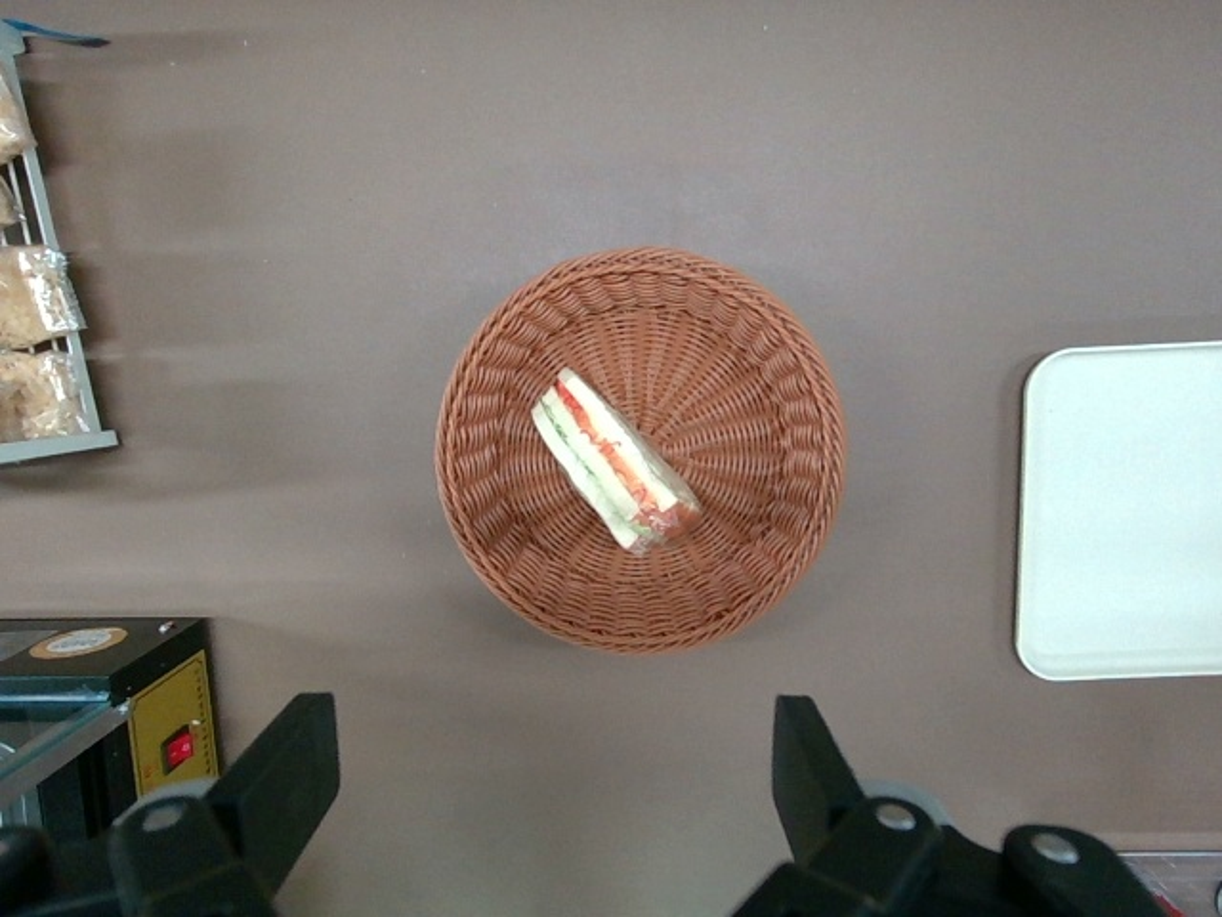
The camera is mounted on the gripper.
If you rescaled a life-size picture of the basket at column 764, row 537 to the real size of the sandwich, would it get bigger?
No
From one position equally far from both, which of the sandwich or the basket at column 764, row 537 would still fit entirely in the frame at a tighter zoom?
The sandwich
